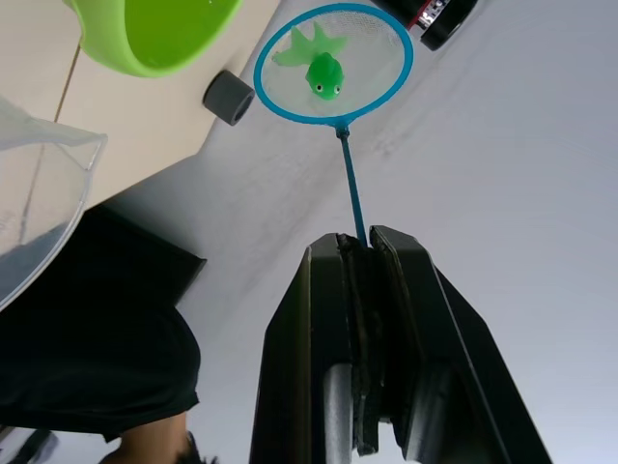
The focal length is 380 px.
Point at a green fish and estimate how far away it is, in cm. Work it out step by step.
Pixel: (319, 52)
Edges: (291, 40), (343, 74)
Size in pixels = √((343 - 291)² + (74 - 40)²) = 62 px
Physical size ≈ 2.9 cm
Distance from the camera = focal length · physical size / size in pixels = 380 · 2.9 / 62 = 17.8 cm
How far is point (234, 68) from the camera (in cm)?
56.3
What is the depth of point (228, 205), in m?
0.815
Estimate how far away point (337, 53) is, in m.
0.175
